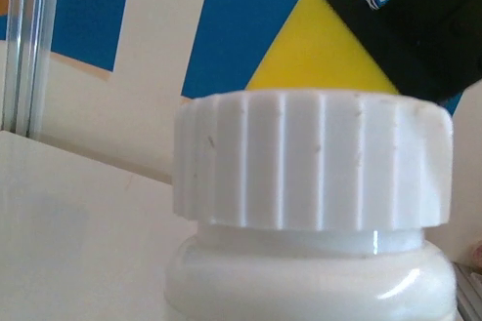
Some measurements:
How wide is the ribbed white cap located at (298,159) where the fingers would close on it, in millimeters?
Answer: 20 mm
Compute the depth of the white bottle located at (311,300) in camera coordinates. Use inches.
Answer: 2.1 in
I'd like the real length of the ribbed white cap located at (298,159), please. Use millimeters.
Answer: 48 mm
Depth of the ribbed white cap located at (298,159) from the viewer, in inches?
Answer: 2.1 in
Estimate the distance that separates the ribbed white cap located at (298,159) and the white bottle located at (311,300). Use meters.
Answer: 0.020 m
